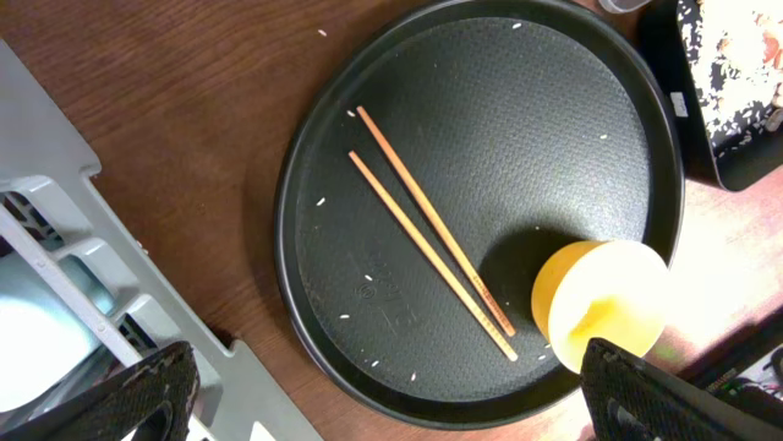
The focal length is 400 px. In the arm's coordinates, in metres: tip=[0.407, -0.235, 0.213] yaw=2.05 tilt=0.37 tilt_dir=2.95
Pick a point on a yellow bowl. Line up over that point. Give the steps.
Yellow bowl: at (602, 292)
Where the gripper would land: (323, 218)
Gap right in the image ≈ 0.260 m
Gap up in the image ≈ -0.078 m
Image right, in the arm's axes = (cos(yaw), sin(yaw)) = (cos(2.05), sin(2.05)) = (-0.461, 0.887)
Image up, in the arm's axes = (-sin(yaw), cos(yaw)) = (-0.887, -0.461)
Move = gap right × image right + gap up × image up = 0.260 × (-0.461, 0.887) + (-0.078) × (-0.887, -0.461) = (-0.051, 0.267) m
New position = tip + move = (0.407, -0.235) + (-0.051, 0.267) = (0.356, 0.032) m
Length of the move = √((-0.051)² + 0.267²) = 0.272 m
Lined up to begin with (within 0.02 m)? 0.272 ≥ 0.02, so no
